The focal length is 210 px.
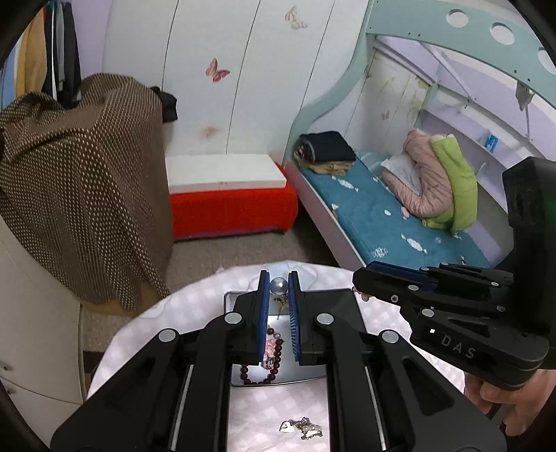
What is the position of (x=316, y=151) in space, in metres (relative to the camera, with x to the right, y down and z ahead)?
(0.202, -0.386, 1.083)

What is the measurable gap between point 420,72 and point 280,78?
3.816 feet

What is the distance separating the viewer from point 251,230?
1216mm

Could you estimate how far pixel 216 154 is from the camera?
1.163 m

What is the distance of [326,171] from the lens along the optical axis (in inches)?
45.17

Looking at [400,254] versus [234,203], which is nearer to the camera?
[400,254]

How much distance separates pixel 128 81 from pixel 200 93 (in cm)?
47.2

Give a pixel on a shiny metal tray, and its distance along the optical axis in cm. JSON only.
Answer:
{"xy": [342, 306], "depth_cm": 22.2}

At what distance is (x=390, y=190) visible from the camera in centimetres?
124.9

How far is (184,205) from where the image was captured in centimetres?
92.7

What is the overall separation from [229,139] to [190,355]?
1.231 meters

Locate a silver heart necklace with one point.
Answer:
(299,427)

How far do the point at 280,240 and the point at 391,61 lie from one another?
1.472m

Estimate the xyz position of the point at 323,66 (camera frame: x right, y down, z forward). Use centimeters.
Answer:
(25.7, -90.7, 96.9)

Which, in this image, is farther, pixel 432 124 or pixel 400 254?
pixel 432 124

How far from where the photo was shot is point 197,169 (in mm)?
1018

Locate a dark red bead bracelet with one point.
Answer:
[276, 362]

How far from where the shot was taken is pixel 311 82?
102.9 cm

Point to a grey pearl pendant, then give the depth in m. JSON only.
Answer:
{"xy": [279, 285], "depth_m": 0.128}

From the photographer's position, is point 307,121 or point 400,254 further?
point 307,121

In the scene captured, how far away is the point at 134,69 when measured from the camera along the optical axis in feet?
2.134
